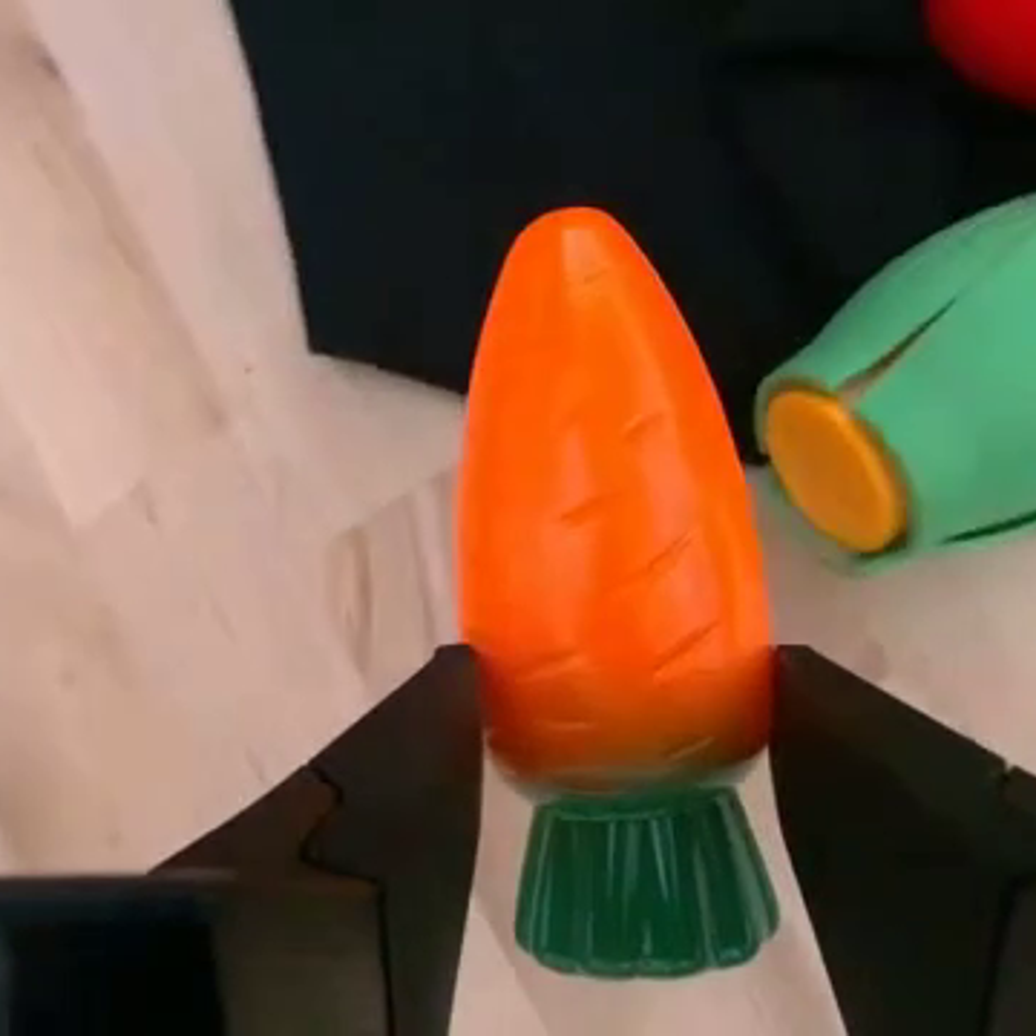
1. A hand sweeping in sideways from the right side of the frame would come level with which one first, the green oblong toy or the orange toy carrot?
the green oblong toy
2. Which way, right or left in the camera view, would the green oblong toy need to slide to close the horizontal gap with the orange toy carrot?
left
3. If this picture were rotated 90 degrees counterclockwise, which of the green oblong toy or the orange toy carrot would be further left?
the green oblong toy
